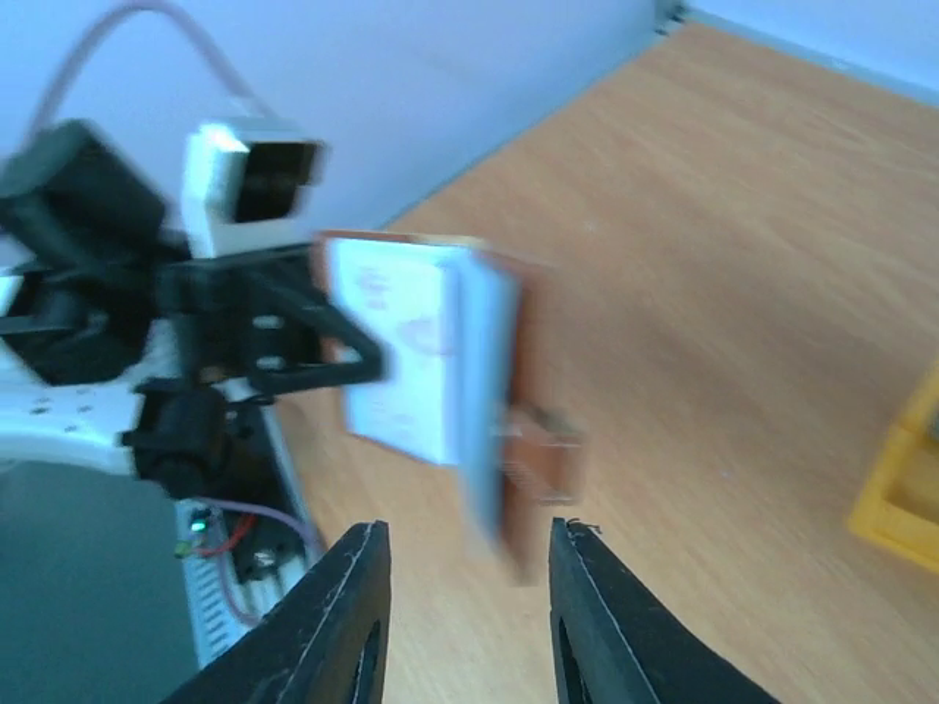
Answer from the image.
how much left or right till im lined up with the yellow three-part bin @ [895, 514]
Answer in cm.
right by 25.0
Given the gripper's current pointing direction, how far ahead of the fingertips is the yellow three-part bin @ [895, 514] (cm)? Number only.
19.0
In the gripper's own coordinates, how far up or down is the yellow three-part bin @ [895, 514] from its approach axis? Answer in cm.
down by 16.1
